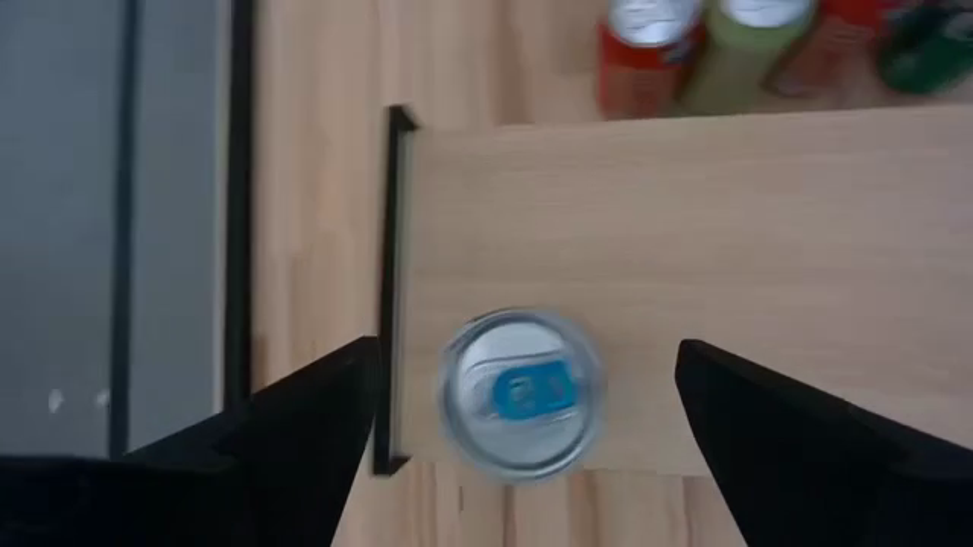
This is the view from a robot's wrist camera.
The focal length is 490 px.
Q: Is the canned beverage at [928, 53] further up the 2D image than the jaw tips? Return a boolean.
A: true
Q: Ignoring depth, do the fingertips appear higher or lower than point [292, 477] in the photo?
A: higher
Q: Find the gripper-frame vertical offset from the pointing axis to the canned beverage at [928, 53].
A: up 8.6 cm
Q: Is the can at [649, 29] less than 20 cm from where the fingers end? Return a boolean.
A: false
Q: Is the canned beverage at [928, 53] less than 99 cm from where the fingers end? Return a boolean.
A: true
